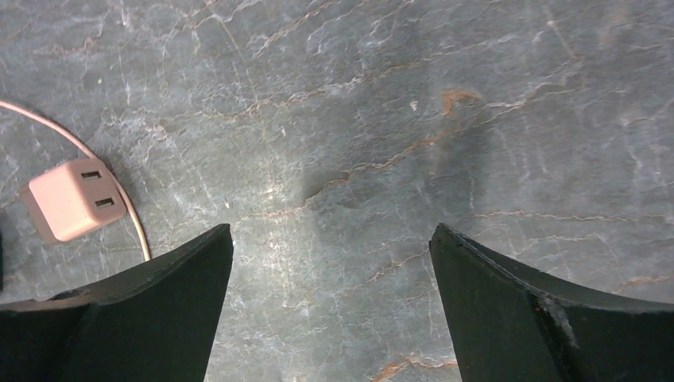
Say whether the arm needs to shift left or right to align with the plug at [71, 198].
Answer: Left
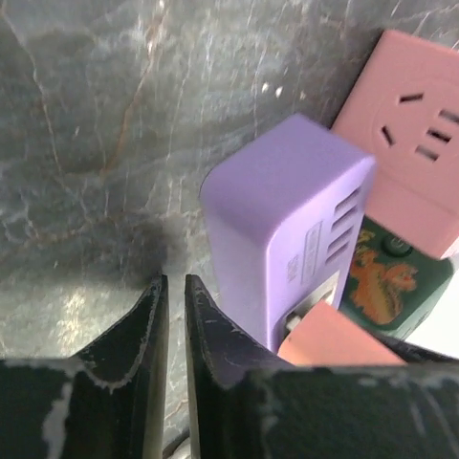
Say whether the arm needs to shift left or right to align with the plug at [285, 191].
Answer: Right
